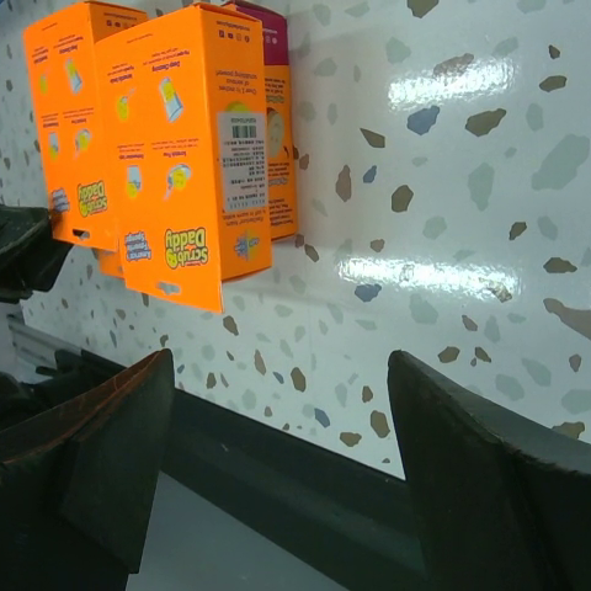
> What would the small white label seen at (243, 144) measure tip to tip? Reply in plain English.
The real-world length of the small white label seen at (243, 144) comes to approximately 4.8cm.
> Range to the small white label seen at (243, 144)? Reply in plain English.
From where the picture was taken, the small white label seen at (243, 144) is about 25.0cm away.
